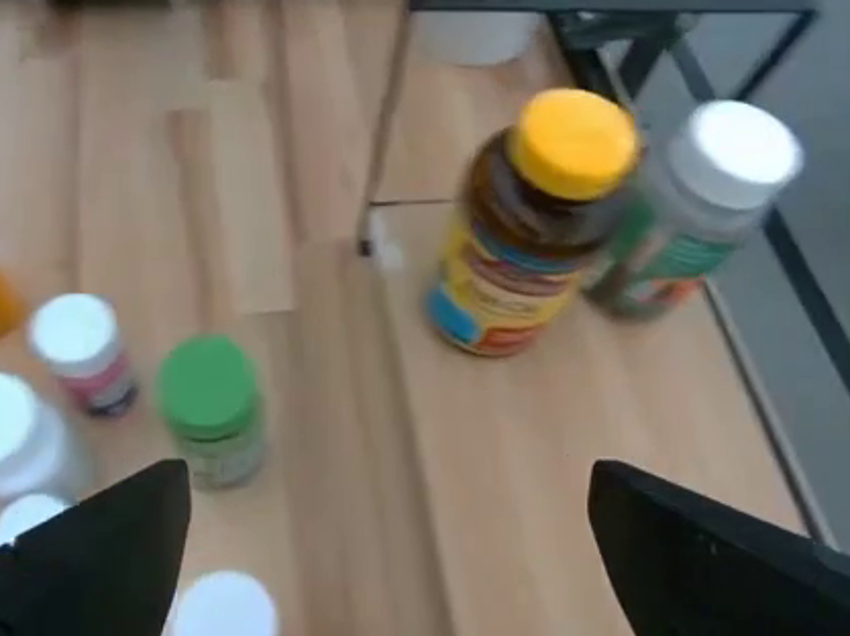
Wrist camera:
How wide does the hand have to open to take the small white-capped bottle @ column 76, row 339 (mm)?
Around 35 mm across.
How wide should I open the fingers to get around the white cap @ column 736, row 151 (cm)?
I'd estimate 5.1 cm.
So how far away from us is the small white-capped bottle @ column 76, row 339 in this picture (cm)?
31.5 cm or so.
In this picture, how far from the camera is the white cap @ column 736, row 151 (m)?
It's roughly 0.293 m from the lens.
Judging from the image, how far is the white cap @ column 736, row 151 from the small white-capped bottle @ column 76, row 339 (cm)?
31.4 cm or so.
